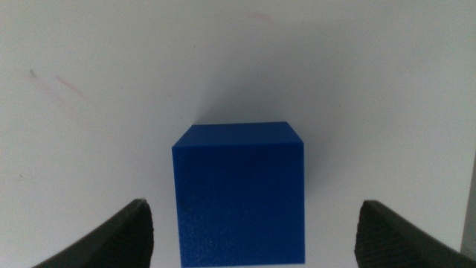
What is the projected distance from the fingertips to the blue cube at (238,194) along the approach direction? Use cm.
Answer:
approx. 1.7 centimetres
